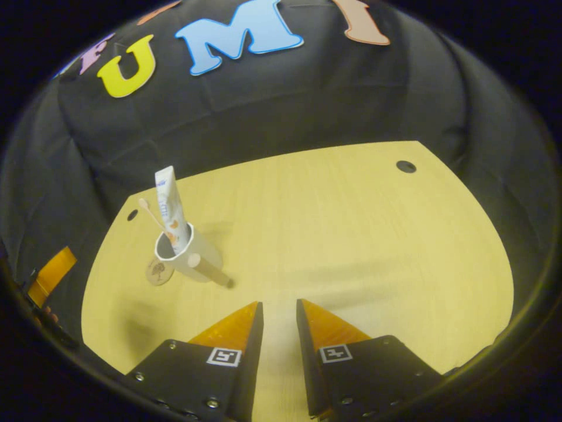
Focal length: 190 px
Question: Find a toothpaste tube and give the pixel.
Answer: (171,202)

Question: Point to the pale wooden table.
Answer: (346,234)

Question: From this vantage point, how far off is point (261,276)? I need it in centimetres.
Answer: 29 cm

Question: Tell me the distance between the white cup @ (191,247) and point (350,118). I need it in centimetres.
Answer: 57 cm

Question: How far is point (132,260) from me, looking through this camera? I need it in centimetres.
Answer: 36 cm

